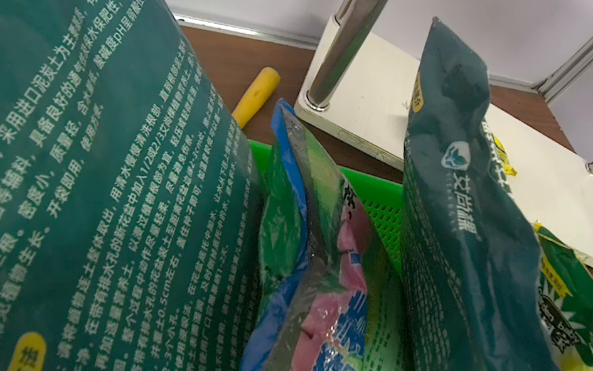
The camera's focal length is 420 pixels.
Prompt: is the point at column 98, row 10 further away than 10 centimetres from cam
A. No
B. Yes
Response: B

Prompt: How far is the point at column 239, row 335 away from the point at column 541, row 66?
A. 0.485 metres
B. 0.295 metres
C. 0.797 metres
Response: C

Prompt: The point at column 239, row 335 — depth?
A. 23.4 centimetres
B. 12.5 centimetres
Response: A

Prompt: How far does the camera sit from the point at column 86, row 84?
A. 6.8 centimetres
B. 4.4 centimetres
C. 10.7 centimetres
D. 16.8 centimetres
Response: D

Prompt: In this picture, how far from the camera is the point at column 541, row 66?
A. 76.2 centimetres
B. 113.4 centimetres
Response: A

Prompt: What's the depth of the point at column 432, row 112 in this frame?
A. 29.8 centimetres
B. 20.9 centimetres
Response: B

